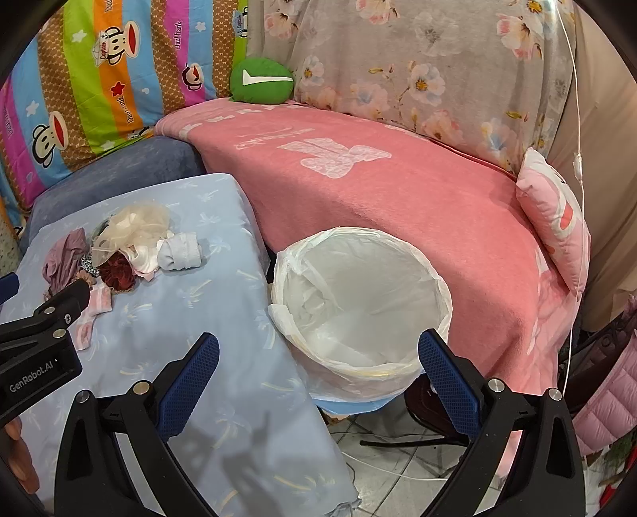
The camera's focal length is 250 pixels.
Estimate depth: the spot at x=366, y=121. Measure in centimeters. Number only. 89.4
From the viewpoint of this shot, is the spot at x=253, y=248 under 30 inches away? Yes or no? yes
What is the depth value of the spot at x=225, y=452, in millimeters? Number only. 171
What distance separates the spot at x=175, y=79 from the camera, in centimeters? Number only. 72.5
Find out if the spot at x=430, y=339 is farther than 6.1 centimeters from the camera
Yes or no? yes
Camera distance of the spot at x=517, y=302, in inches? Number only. 11.8
